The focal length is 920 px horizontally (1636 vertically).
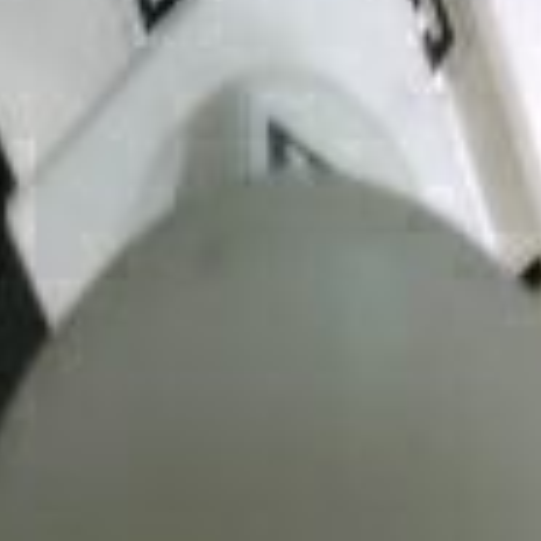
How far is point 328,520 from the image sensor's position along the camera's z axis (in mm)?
65

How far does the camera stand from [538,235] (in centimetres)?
18.0

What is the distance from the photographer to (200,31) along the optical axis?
12.1 centimetres

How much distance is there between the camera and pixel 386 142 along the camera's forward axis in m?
0.123

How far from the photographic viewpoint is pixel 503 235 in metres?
0.180

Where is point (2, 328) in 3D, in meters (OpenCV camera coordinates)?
(-0.057, 0.007, 0.194)

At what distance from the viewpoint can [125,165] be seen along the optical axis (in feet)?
0.407

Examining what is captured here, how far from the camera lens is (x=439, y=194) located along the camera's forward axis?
0.128 meters

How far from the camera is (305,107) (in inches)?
4.59

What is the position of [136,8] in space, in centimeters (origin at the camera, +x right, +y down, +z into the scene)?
(-2.4, -2.6, 16.2)

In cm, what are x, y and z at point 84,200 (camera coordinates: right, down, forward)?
(-2.6, -0.5, 12.5)

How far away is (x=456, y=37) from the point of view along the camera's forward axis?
17.6cm
